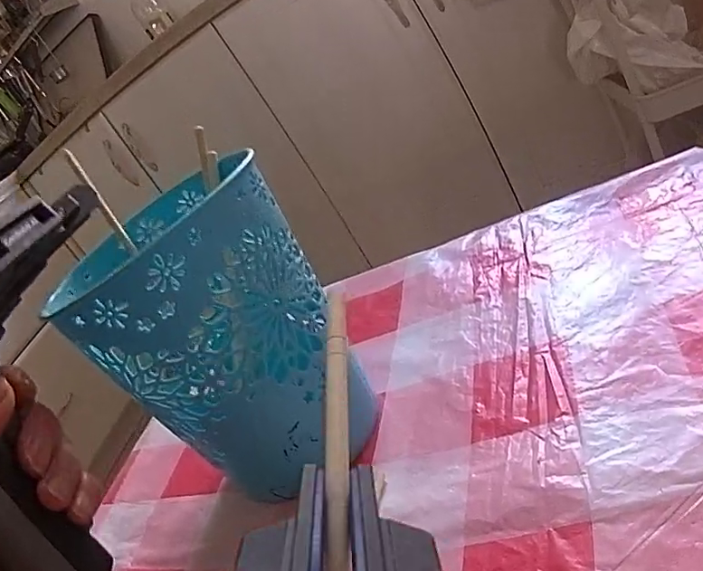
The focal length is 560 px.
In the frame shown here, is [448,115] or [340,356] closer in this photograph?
[340,356]

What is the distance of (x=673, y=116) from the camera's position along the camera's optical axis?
0.725 meters

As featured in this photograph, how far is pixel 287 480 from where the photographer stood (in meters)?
0.279

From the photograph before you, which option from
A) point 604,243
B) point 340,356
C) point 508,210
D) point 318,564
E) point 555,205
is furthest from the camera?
point 508,210

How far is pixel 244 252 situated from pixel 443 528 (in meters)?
0.148

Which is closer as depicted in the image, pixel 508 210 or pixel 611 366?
pixel 611 366

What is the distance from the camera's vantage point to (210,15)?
40.16 inches

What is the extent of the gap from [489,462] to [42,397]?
1.317m

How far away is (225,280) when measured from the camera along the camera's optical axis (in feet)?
0.762

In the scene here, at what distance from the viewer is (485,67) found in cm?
96.6

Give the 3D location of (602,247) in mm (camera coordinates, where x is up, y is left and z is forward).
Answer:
(26, -153, 318)

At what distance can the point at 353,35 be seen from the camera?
99.4 cm

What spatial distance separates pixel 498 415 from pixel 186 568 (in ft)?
0.638

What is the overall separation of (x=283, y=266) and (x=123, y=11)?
1723 millimetres

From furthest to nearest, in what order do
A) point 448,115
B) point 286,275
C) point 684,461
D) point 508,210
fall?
point 508,210, point 448,115, point 286,275, point 684,461

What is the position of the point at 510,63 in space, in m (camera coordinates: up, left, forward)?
(0.415, -0.292, 0.947)

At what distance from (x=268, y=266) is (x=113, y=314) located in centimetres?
7.2

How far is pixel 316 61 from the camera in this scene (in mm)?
1042

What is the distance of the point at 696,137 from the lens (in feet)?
2.472

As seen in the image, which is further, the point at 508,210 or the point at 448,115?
the point at 508,210

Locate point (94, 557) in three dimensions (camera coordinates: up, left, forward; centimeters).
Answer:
(-11.1, 10.7, 19.4)

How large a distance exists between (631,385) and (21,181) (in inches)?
62.26

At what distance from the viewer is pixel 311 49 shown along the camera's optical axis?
3.374 feet
